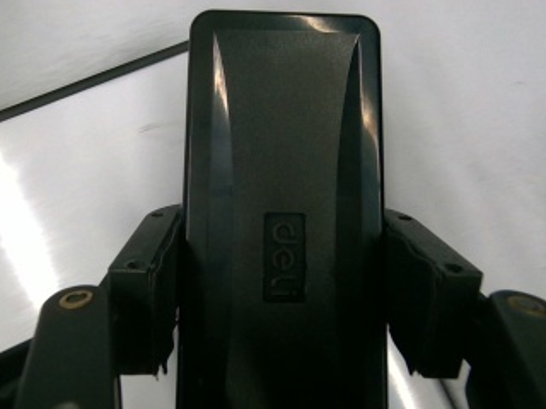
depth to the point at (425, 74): 13.9 cm
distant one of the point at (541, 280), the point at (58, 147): the point at (541, 280)
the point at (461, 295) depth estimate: 6.7 cm
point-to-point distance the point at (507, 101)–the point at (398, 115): 4.5 cm
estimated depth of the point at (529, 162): 14.5 cm
